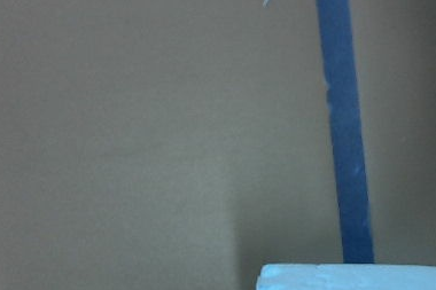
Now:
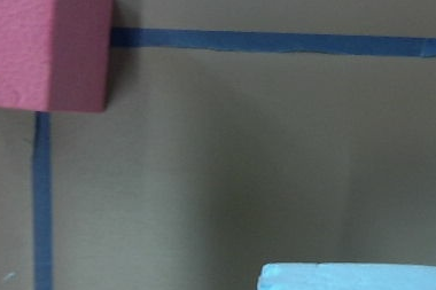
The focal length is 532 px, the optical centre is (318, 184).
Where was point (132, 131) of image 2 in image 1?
out of view
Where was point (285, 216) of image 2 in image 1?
out of view
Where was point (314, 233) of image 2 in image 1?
out of view
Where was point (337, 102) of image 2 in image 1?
out of view
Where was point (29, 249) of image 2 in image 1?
out of view
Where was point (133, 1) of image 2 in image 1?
out of view
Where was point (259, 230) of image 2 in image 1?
out of view
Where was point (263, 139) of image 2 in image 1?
out of view
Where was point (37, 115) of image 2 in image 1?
out of view
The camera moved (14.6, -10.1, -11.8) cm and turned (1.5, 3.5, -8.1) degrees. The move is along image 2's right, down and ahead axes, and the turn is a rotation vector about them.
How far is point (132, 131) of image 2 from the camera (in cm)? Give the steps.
Same point in image 1: out of view, so can't triangulate
Depth ≈ 27.4 cm
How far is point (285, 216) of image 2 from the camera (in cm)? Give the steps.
Same point in image 1: out of view, so can't triangulate
Depth ≈ 28.1 cm
